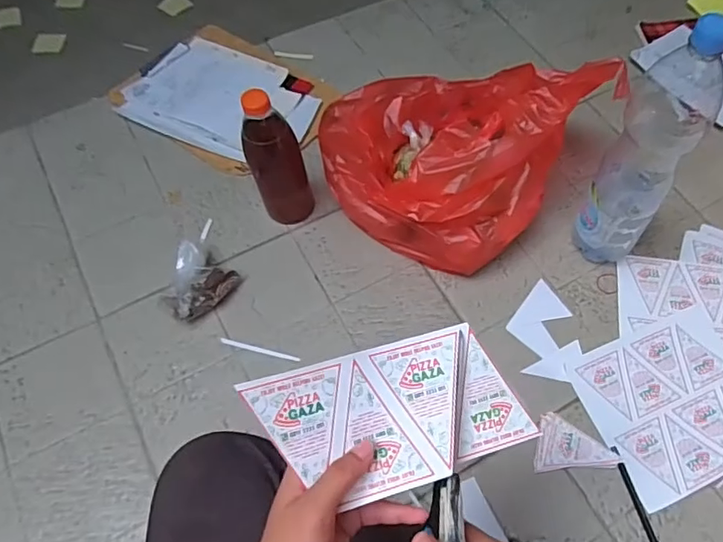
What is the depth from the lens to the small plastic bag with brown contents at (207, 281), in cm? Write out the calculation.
Edges: (216, 264), (174, 317)
True span across the line of sight: about 8.6 cm
Span in the image = sqrt((216 - 174)^2 + (317 - 264)^2) = 68 px
Focal length: about 530 px
Distance = focal length * true span / span in the image = 530 * 8.6 / 68 = 67.0 cm
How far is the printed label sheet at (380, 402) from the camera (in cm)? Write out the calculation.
Edges: (277, 450), (509, 387)
True span across the line of sight: about 15.5 cm
Span in the image = sqrt((509 - 277)^2 + (450 - 387)^2) = 240 px
Distance = focal length * true span / span in the image = 530 * 15.5 / 240 = 34.2 cm
